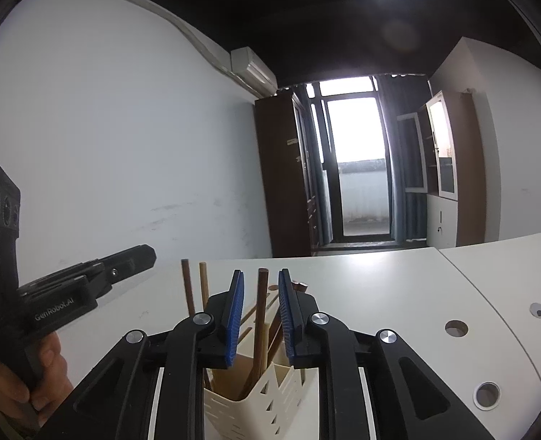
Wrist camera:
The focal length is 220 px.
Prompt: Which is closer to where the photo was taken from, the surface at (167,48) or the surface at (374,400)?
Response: When the surface at (167,48) and the surface at (374,400) are compared by distance to the camera, the closer is the surface at (374,400).

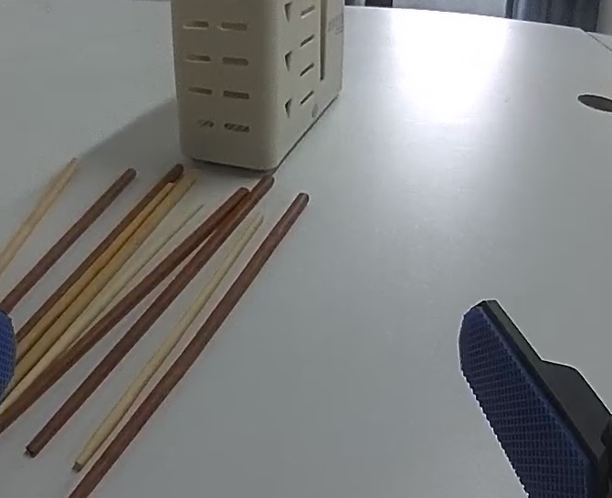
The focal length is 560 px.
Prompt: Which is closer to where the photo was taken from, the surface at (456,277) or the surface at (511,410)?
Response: When the surface at (456,277) and the surface at (511,410) are compared by distance to the camera, the closer is the surface at (511,410).

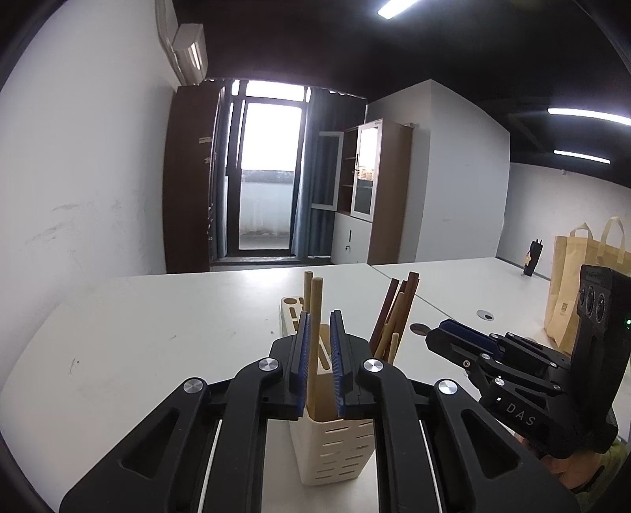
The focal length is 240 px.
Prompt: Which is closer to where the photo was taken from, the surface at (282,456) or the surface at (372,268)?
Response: When the surface at (282,456) and the surface at (372,268) are compared by distance to the camera, the closer is the surface at (282,456).

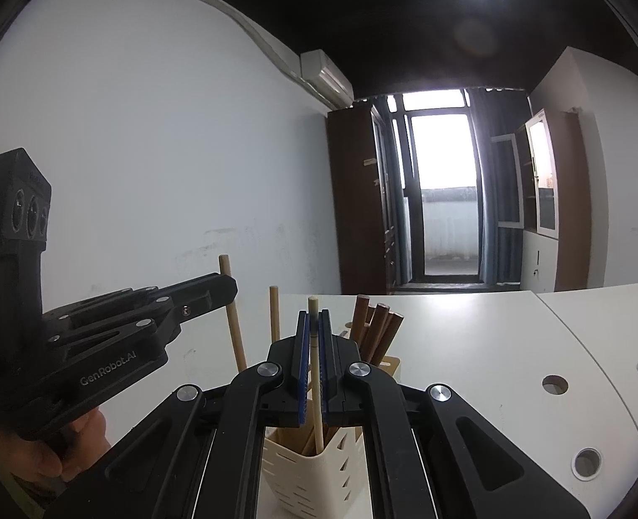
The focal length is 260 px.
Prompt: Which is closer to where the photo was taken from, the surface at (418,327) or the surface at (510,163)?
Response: When the surface at (418,327) and the surface at (510,163) are compared by distance to the camera, the closer is the surface at (418,327).

